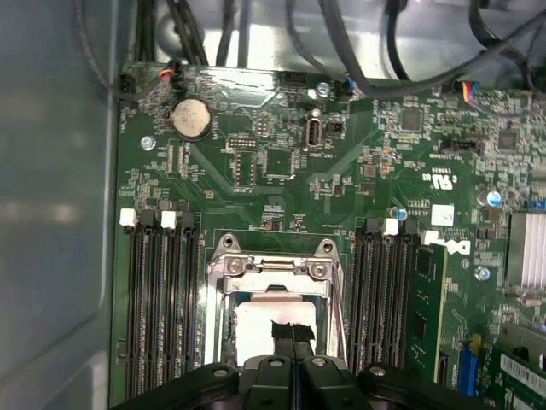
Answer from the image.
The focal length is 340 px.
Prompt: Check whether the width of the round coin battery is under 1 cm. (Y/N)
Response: N

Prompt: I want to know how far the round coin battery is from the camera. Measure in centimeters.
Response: 18.3

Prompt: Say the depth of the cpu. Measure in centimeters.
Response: 18.1

